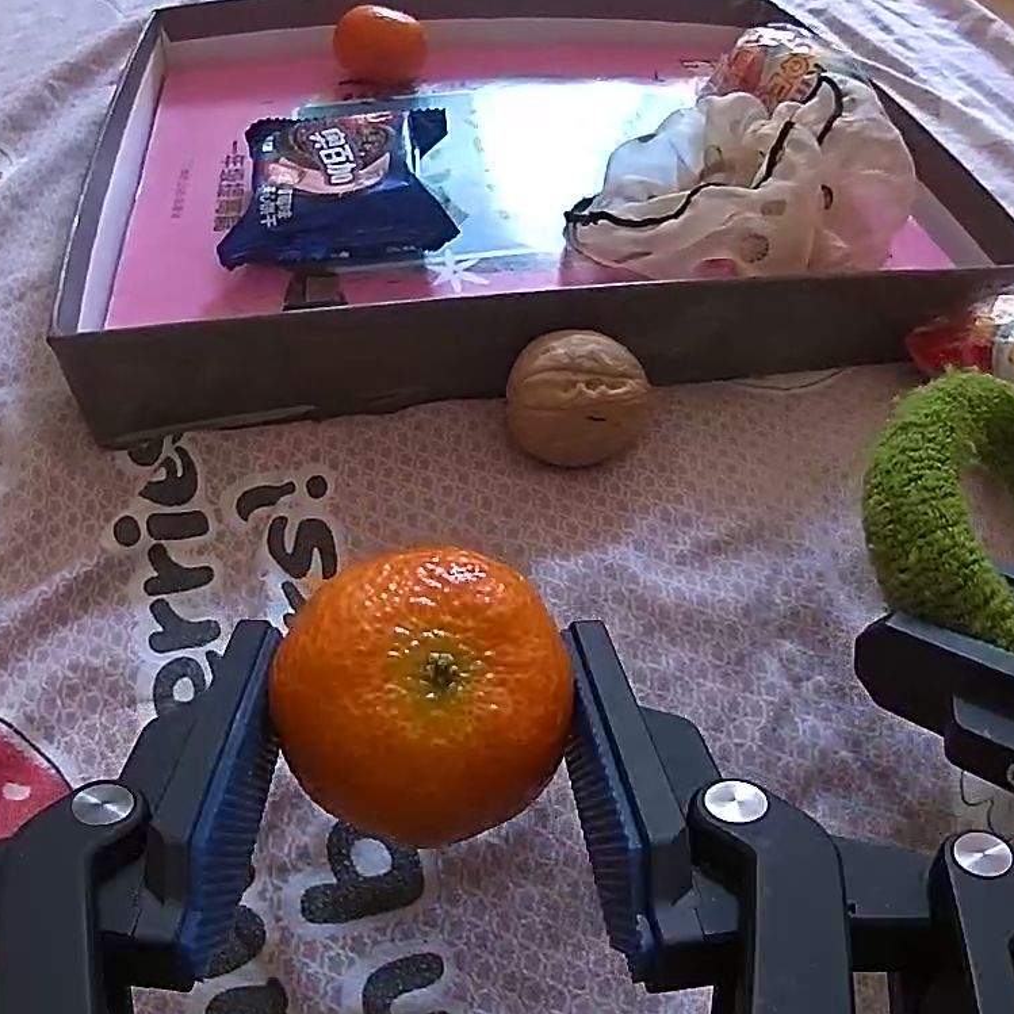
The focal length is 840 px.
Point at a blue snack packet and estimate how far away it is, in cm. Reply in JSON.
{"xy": [337, 186], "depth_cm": 23.3}
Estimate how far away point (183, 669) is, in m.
0.16
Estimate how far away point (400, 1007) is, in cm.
12.1
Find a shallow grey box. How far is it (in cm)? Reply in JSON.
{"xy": [107, 232], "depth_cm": 23.8}
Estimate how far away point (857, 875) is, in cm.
6.9
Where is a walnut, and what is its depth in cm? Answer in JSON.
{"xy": [578, 398], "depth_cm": 18.5}
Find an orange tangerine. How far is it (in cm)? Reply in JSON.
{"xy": [423, 693], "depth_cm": 9.4}
